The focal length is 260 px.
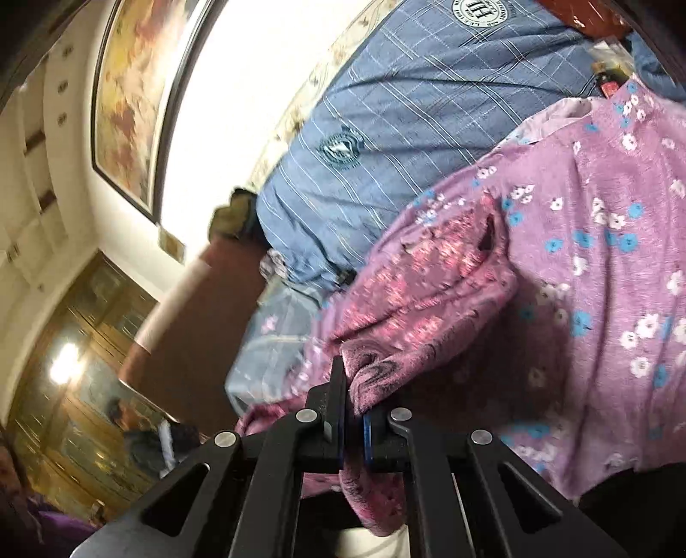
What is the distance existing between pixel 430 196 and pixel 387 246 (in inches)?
7.19

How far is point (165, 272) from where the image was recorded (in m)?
2.005

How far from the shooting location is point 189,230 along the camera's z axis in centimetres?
154.0

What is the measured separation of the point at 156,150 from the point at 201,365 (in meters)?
1.267

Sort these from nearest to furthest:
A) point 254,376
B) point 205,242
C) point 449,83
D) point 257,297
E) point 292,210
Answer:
point 449,83 → point 254,376 → point 292,210 → point 257,297 → point 205,242

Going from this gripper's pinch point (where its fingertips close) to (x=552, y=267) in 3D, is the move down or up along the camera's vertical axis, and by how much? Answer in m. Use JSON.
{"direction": "up", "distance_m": 0.066}

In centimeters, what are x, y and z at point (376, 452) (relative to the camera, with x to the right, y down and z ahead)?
(0.9, 4.8, 6.9)

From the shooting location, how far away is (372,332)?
1.555 feet

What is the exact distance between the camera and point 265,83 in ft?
2.505

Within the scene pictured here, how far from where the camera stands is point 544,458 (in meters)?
0.152

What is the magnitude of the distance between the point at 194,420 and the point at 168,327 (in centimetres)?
35.2

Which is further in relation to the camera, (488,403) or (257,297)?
(257,297)

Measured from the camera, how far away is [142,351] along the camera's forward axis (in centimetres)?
70.8

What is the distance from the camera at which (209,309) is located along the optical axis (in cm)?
92.7

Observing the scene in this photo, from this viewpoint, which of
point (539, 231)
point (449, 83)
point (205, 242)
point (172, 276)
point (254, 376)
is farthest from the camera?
point (172, 276)

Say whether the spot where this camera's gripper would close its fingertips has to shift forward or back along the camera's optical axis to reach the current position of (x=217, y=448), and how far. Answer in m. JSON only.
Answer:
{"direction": "back", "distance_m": 0.069}

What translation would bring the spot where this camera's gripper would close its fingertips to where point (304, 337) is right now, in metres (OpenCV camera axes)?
(-0.127, 0.093, 0.637)

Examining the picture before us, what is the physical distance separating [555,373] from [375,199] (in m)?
0.605

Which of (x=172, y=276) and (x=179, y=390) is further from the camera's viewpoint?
(x=172, y=276)

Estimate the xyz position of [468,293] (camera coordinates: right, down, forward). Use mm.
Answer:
(160, -1, 320)

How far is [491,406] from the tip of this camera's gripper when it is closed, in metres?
0.197

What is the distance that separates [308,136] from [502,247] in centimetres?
65.3

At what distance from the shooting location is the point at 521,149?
0.349 m

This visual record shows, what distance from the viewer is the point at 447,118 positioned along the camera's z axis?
0.460 meters

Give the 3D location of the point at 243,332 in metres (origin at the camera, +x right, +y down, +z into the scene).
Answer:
(-0.414, 0.154, 0.986)

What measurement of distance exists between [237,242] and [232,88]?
2.382 ft

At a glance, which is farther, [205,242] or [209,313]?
[205,242]
